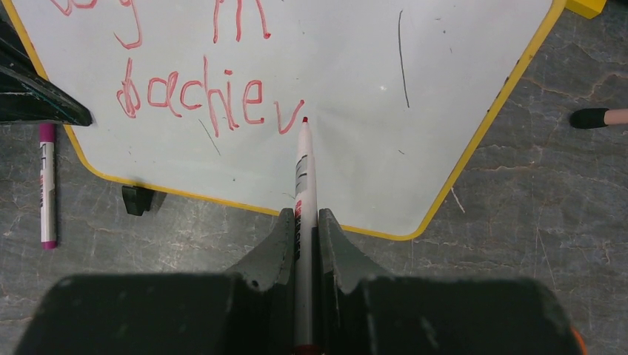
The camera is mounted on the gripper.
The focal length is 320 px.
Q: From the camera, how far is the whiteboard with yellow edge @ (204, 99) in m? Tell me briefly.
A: About 0.215 meters.
